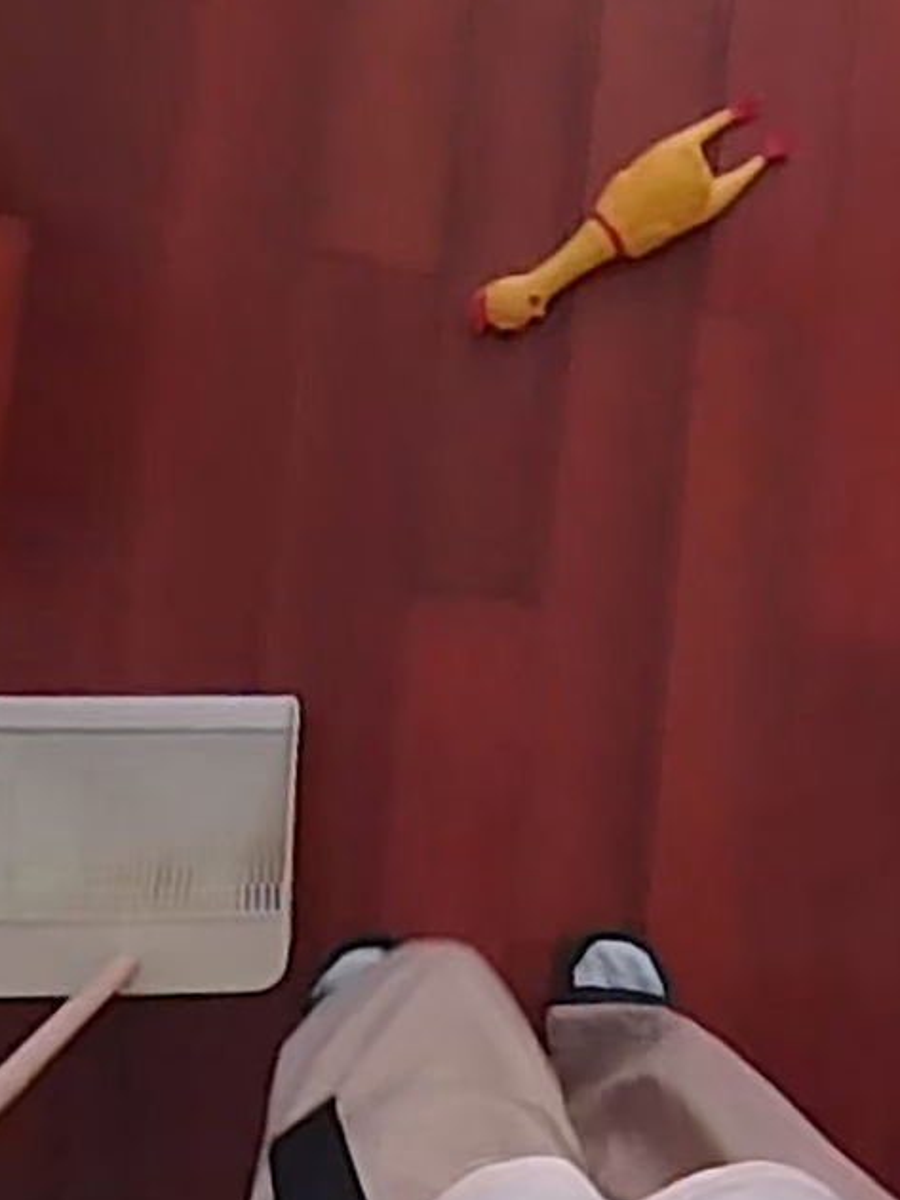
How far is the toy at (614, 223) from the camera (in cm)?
131.9
